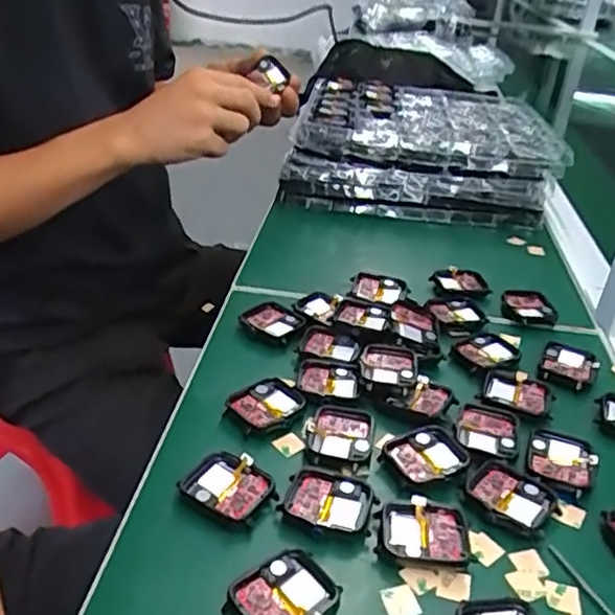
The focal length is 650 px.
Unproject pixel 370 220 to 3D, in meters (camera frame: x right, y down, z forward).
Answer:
(0.068, -0.094, 0.699)

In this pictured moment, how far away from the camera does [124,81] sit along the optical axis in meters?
0.77

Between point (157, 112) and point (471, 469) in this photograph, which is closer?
point (471, 469)

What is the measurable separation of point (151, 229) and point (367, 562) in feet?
1.92

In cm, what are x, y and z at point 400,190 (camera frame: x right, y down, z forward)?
(9.7, -12.2, 67.6)

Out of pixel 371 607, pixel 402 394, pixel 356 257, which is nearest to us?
pixel 371 607

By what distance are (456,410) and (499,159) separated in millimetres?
355

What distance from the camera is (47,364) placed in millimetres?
734

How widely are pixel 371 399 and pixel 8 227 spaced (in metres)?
0.41

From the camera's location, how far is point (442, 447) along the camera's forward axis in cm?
37.6

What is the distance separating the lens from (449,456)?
0.37 metres

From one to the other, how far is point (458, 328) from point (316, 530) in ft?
0.76

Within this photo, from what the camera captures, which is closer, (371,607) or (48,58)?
(371,607)

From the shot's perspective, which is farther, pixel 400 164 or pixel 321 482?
pixel 400 164

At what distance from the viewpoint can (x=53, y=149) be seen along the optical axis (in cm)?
60.9

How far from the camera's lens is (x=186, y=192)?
1066 mm

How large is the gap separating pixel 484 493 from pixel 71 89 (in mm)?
567

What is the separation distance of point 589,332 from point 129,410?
1.530 ft

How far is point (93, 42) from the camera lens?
712 mm

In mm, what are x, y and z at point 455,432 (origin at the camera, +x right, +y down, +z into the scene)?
(90, 76, 393)

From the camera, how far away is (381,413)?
405 millimetres

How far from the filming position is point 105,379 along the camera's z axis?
717 millimetres

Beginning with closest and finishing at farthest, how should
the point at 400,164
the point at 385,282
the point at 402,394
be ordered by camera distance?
the point at 402,394 < the point at 385,282 < the point at 400,164
